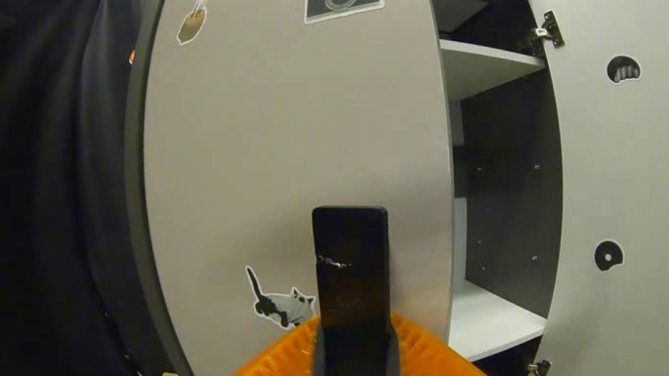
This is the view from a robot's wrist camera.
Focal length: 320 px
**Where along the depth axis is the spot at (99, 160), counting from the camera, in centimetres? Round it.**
about 59 cm

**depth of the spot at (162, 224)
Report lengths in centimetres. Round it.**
about 22 cm

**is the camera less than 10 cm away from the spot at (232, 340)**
no

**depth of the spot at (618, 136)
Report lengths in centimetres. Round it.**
about 23 cm

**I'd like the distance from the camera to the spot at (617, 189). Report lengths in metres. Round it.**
about 0.24 m

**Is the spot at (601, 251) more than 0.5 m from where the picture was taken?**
no

